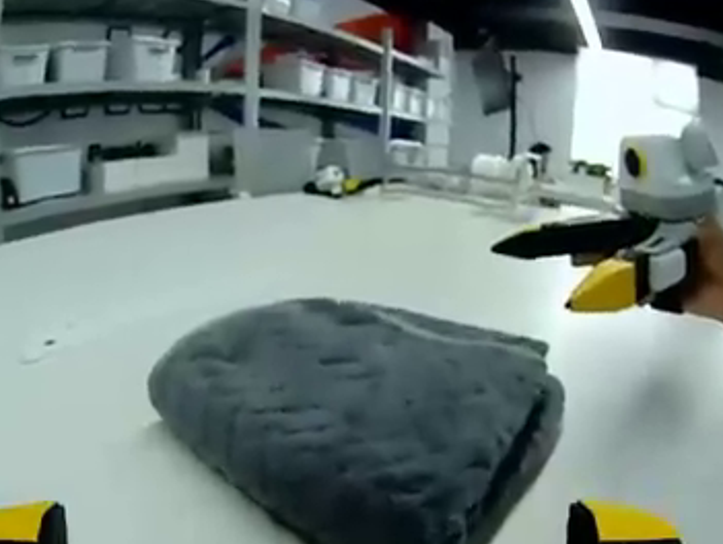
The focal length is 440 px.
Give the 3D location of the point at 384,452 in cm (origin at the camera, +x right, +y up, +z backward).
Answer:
(1.0, -7.0, -16.2)

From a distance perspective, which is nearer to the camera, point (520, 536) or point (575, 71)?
point (520, 536)

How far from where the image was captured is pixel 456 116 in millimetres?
5535

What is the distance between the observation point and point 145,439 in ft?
0.676

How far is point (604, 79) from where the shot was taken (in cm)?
488.0

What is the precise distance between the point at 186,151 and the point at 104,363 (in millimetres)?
2371

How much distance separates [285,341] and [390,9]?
5.080m

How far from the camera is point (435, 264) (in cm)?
59.4

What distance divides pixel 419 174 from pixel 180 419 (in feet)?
3.880

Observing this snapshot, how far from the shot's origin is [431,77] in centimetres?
460.4

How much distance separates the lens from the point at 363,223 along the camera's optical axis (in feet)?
2.844

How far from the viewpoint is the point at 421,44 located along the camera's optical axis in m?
4.594

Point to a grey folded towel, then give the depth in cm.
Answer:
(357, 423), 17.8 cm

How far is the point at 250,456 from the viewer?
0.170 m

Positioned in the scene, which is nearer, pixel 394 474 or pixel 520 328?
pixel 394 474

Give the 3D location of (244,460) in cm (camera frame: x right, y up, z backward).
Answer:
(-5.0, -8.1, -17.1)

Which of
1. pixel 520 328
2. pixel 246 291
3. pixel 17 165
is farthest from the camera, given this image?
pixel 17 165

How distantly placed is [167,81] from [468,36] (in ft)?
15.269
